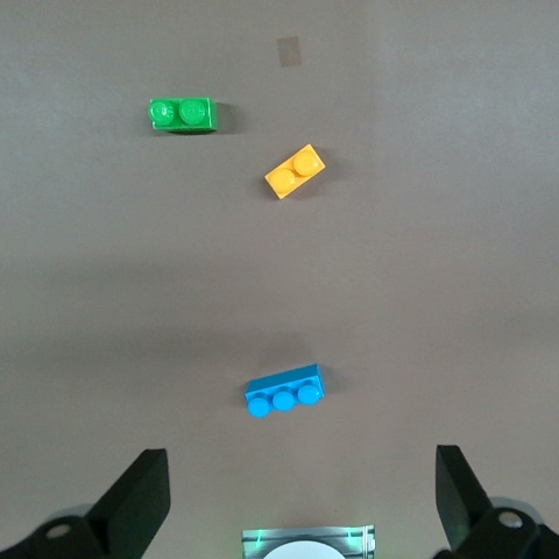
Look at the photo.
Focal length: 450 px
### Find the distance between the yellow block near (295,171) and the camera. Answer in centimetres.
Around 49.4 centimetres.

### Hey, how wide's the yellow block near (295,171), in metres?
0.031 metres

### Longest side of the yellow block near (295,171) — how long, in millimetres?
Roughly 59 millimetres at its longest.

